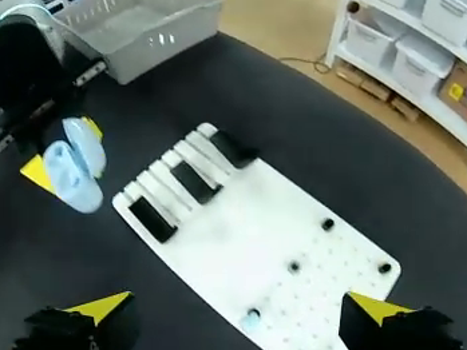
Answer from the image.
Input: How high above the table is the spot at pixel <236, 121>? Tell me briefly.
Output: Relative to the table, the height of the spot at pixel <236, 121> is 0.000 m.
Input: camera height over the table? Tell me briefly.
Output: The lens's height over the table is 0.278 m.
